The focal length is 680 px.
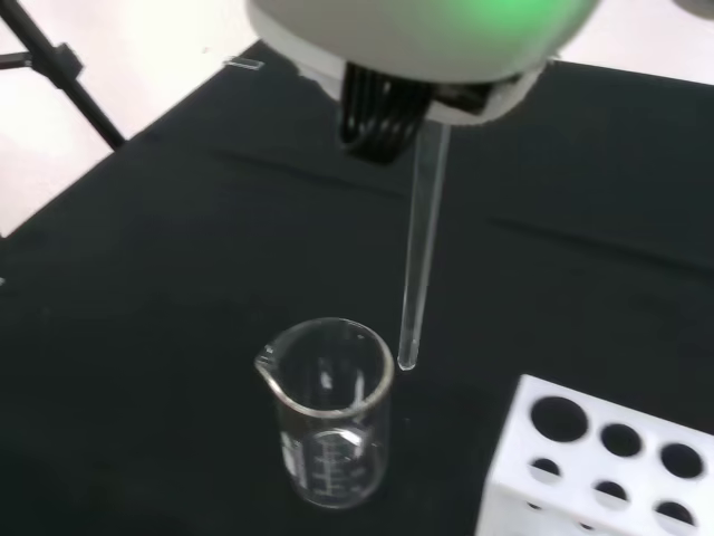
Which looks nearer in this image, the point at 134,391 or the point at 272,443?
the point at 272,443

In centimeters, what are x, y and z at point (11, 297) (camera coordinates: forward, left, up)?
(55.3, 28.0, -2.3)

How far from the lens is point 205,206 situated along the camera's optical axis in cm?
64.4

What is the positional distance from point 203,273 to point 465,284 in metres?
0.218

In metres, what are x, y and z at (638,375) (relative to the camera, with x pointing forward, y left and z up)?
(0.484, -0.196, -0.075)

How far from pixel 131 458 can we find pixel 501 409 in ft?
0.803

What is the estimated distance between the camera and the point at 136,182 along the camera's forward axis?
2.211 ft

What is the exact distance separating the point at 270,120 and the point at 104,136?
0.182 meters

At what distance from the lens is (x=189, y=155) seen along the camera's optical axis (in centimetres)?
71.0

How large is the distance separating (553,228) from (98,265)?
15.63 inches

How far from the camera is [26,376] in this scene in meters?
0.491

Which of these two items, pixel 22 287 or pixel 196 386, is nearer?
pixel 196 386

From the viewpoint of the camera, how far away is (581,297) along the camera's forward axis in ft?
1.786

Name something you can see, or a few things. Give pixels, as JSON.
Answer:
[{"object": "rod", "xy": [417, 258]}, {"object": "beaker", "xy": [330, 409]}]

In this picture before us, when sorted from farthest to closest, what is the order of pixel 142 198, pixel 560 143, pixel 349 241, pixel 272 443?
pixel 560 143 → pixel 142 198 → pixel 349 241 → pixel 272 443

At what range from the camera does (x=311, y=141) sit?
73.0 cm

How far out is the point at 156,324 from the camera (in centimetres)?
52.8

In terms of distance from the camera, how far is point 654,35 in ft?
2.863
